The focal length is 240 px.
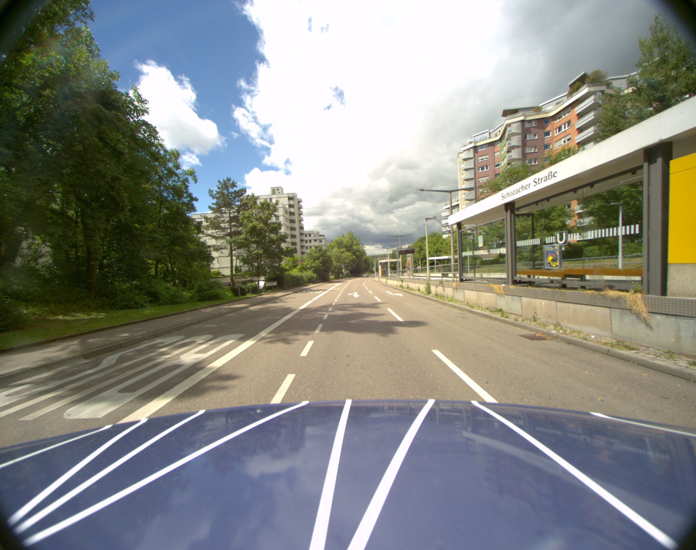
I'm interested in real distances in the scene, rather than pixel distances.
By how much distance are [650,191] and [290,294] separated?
813 inches

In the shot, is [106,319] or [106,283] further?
[106,283]

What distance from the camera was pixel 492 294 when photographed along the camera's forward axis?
330 inches

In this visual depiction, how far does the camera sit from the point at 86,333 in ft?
23.3

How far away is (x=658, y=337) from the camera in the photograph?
389cm

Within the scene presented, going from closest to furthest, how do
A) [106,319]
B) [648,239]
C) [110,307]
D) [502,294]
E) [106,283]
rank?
[648,239] < [502,294] < [106,319] < [110,307] < [106,283]

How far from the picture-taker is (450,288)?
477 inches

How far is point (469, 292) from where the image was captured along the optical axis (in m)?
10.1

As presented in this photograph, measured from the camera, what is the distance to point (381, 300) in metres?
14.7

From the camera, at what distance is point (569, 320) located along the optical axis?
550cm

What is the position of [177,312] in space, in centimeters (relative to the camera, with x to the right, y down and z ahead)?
(-776, 157, 1106)

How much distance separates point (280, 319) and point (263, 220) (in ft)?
54.3

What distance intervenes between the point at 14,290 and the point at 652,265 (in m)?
19.8

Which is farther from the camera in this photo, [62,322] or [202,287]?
[202,287]

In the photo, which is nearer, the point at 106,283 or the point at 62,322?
the point at 62,322

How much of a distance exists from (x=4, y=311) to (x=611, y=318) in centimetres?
1526

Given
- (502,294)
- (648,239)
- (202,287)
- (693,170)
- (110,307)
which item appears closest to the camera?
(693,170)

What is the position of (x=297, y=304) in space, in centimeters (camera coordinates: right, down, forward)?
(-303, 158, 1439)

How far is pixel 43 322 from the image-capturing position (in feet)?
30.5

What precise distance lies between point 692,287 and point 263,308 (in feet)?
44.8

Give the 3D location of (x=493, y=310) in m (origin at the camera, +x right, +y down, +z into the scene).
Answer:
(4.97, 1.12, 8.46)

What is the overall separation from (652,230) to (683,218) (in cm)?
41

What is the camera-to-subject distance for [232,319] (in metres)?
9.92
